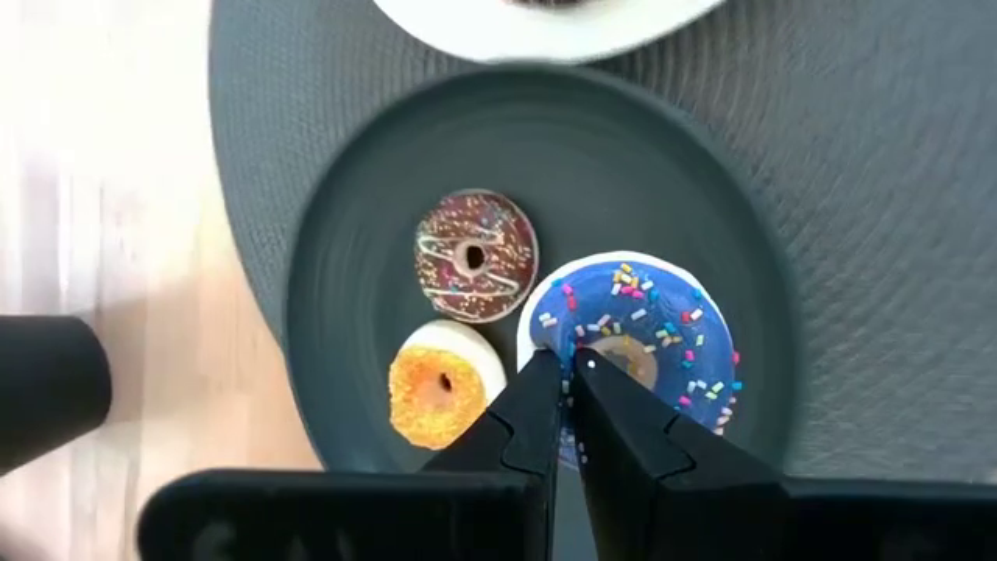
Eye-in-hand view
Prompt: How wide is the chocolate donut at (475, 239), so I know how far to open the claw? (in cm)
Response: About 4.7cm.

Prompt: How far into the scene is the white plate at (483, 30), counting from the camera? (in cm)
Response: About 17.2cm.

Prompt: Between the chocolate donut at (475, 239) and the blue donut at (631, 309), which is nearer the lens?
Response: The blue donut.

